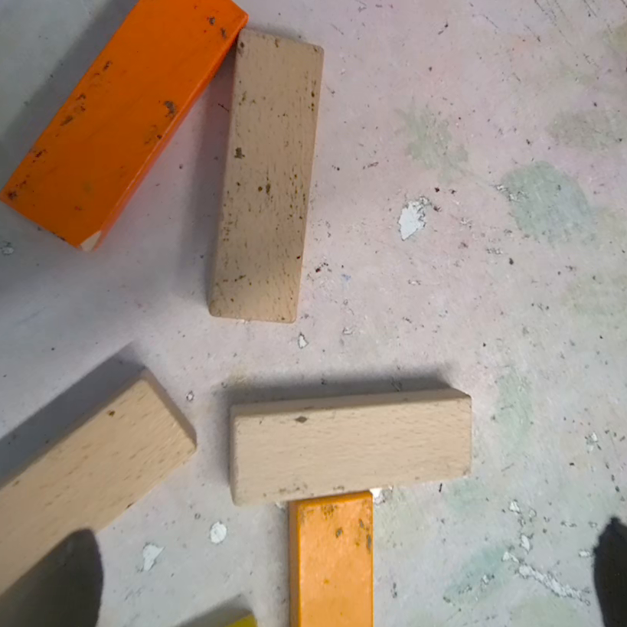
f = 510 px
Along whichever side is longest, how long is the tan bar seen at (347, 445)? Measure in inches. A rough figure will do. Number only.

3

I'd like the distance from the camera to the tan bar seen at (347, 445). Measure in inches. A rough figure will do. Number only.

7

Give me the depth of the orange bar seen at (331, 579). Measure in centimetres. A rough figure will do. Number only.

18

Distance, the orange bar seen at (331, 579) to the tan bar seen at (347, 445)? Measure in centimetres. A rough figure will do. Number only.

4

